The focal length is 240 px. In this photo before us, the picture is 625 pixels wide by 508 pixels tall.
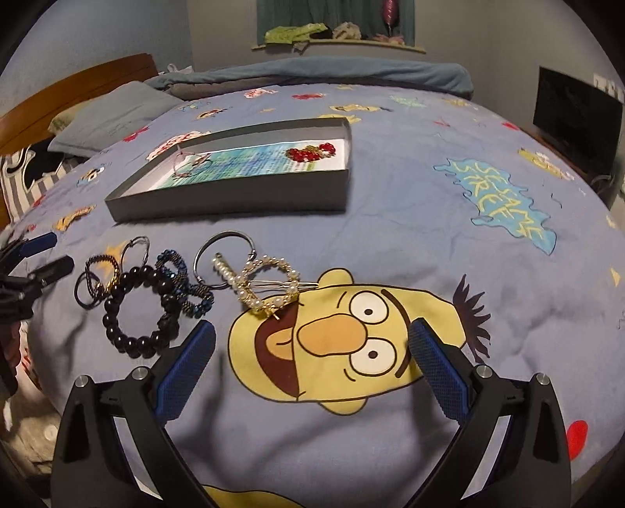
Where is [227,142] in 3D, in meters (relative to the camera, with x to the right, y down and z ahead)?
(-0.131, -0.183, 0.341)

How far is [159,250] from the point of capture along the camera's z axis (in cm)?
18.8

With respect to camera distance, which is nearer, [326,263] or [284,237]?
[326,263]

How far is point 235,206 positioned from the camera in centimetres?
20.0

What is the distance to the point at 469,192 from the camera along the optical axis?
0.212 meters

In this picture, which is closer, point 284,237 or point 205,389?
point 205,389

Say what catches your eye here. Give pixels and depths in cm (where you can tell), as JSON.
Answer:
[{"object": "pink cord bracelet", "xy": [188, 164]}, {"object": "pearl hair clip", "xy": [266, 285], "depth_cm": 15.2}, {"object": "big black bead bracelet", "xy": [137, 309]}, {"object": "grey shallow tray", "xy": [234, 195], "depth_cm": 19.2}]

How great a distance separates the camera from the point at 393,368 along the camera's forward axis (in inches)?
4.25

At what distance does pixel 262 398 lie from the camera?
0.354ft

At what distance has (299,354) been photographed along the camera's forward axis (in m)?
0.120

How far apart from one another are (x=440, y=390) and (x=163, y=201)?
25.7 centimetres

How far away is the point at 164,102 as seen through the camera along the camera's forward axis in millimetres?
902

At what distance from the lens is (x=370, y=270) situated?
0.479 feet

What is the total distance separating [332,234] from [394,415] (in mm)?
125

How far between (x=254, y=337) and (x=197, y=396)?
0.051 meters

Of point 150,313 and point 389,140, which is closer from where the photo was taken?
point 150,313

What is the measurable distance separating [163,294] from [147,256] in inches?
2.45

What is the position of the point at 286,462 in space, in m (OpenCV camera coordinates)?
(-0.011, 0.097, 0.082)
